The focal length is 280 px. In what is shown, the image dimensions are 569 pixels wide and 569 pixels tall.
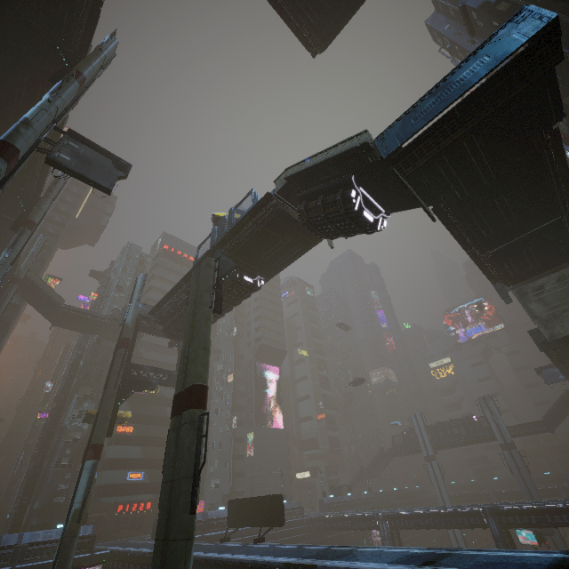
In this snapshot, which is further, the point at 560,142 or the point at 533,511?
the point at 533,511

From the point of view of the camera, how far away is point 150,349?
169ft

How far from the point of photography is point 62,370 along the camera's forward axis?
57.6 meters

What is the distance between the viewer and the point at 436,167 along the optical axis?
13.1 meters

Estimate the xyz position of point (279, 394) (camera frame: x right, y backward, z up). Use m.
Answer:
(-1.21, -70.62, -27.26)

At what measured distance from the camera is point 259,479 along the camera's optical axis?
55.0m

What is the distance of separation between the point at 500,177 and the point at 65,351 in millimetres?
78684

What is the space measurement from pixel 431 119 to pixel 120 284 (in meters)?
58.0

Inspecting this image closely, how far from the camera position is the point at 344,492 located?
6875cm

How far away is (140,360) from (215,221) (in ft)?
116

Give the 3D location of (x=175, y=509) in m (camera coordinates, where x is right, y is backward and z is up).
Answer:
(-4.12, -10.77, -8.53)

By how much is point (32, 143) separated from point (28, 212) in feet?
58.6

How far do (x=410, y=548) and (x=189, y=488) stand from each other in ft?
39.4

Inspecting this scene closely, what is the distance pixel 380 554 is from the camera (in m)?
13.8

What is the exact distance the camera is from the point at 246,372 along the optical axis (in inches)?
2709

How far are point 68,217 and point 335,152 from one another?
202 feet

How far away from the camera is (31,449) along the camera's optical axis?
51.7 m

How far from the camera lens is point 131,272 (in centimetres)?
5781

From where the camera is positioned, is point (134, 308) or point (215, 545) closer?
point (215, 545)

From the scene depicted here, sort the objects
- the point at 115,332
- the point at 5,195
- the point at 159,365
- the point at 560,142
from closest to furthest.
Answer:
the point at 560,142
the point at 5,195
the point at 115,332
the point at 159,365

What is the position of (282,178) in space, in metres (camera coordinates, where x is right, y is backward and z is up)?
(-0.14, -18.16, 6.78)

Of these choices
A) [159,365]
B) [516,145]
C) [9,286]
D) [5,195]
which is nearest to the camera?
[516,145]
